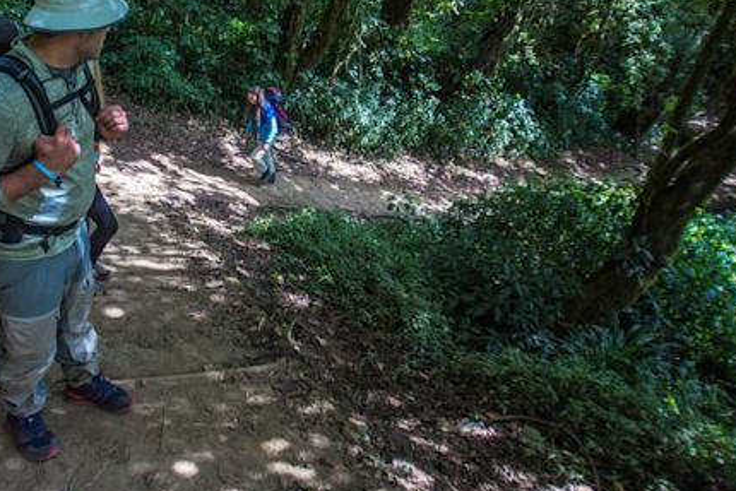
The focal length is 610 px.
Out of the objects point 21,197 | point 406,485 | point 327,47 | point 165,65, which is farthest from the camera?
point 327,47

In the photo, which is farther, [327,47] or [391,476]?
[327,47]

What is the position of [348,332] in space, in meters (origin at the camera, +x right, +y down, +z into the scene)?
(-0.18, 0.64, 4.75)

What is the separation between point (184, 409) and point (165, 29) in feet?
33.4

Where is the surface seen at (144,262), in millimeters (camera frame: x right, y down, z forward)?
(-1929, 147, 5045)

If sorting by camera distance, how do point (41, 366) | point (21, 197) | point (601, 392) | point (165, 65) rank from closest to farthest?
point (21, 197) < point (41, 366) < point (601, 392) < point (165, 65)

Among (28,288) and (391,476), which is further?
(391,476)

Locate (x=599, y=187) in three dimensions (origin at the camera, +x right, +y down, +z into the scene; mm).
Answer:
(2609, -717, 7547)

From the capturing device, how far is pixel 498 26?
1540cm

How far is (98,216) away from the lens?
3.62 m

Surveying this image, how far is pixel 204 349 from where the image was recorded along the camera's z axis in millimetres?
4019

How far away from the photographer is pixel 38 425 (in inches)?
109

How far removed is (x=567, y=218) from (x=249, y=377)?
424cm

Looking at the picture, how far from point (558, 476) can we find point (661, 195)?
2.78 m

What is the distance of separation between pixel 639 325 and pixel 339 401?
3.56 metres

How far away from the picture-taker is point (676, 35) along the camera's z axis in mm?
16756

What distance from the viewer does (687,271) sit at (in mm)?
6981

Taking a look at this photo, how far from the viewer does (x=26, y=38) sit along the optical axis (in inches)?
89.1

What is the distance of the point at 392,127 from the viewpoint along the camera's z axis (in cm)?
1410

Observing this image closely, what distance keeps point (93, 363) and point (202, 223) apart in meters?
3.67

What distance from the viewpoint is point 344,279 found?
17.7ft

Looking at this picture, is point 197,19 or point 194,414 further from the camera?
point 197,19

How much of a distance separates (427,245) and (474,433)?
11.3 feet
